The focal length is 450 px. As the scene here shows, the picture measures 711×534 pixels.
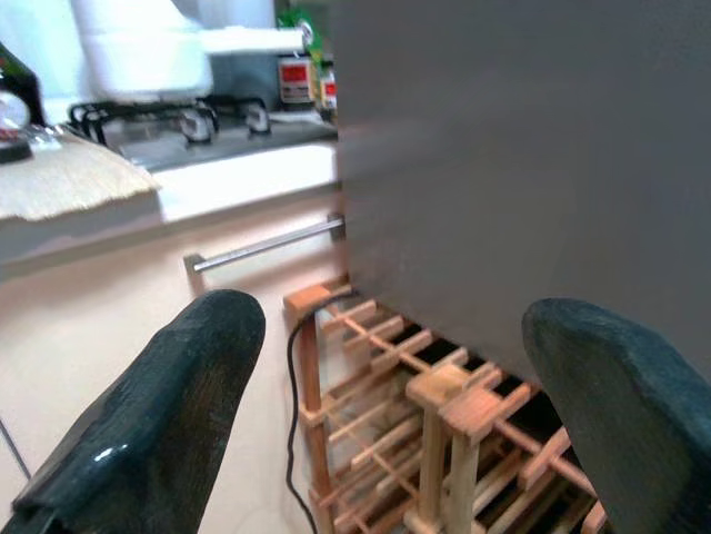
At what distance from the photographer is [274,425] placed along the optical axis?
0.582 m

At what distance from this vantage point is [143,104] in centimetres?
66.1

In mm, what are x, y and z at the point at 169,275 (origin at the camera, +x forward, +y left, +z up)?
(425, 178, -6)

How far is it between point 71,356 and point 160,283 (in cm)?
9.6

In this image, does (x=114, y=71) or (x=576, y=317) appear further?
(x=114, y=71)

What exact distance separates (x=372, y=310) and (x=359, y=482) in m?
0.318

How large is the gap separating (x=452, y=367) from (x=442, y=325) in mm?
59

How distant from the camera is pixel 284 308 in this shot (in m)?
0.530

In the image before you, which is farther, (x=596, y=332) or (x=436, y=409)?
(x=436, y=409)

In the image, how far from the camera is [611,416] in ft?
0.235

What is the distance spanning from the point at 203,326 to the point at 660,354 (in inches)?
2.90

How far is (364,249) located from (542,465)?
0.277 m

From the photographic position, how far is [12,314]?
0.352 metres

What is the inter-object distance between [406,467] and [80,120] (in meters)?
0.586

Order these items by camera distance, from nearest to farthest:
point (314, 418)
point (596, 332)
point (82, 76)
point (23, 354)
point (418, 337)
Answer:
point (596, 332) < point (23, 354) < point (418, 337) < point (314, 418) < point (82, 76)

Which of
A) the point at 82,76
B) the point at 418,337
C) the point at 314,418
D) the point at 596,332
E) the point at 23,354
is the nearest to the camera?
the point at 596,332

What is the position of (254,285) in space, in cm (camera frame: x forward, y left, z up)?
(49.3, 11.2, -1.7)

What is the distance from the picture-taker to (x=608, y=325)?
7.8 cm

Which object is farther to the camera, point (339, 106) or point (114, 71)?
point (114, 71)

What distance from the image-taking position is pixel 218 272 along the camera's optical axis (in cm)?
45.7

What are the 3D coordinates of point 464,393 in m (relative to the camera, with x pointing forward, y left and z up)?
(0.379, -0.091, -0.105)

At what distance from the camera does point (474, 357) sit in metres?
0.439

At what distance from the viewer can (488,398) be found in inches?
14.76
